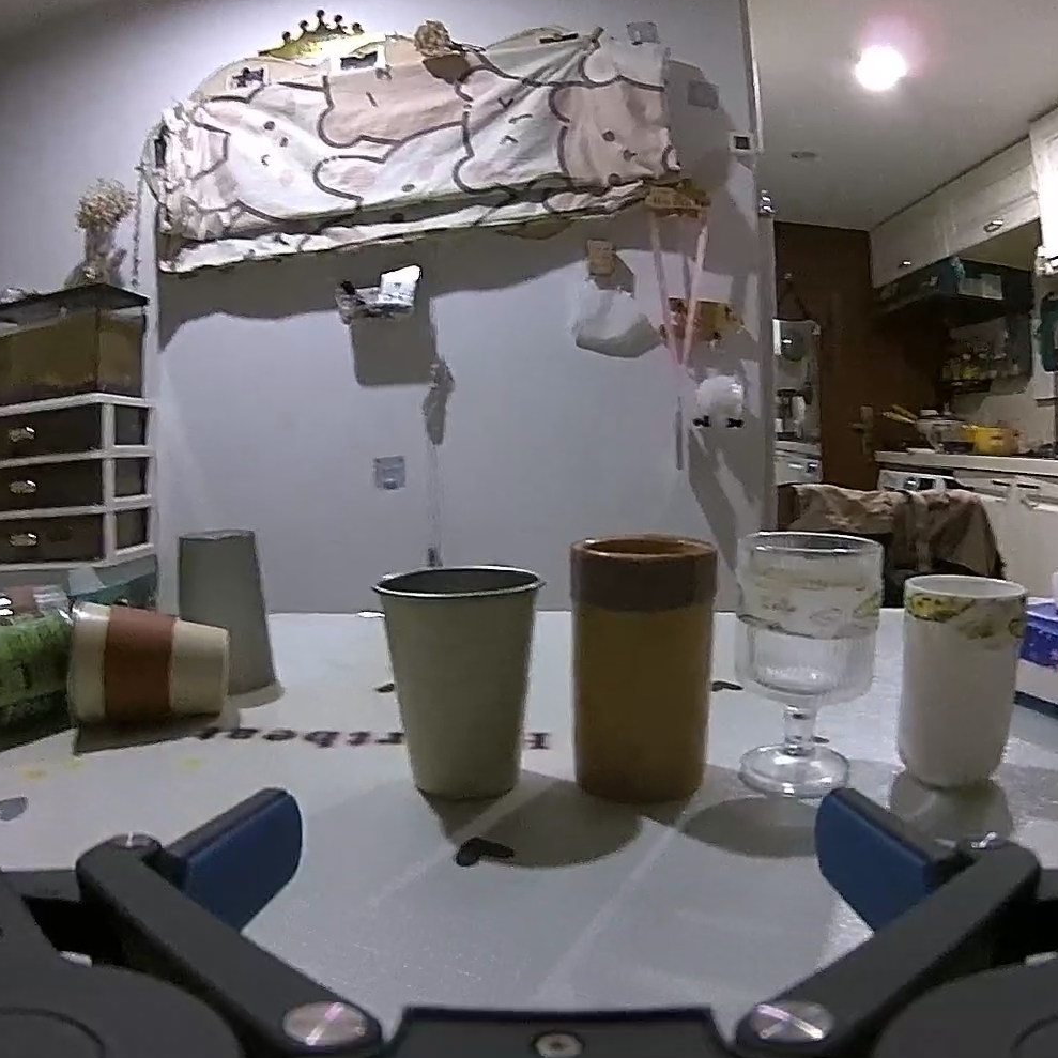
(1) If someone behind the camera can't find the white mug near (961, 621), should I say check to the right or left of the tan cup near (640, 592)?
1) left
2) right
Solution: 2) right
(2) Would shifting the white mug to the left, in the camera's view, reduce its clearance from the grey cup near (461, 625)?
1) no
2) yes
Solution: 2) yes
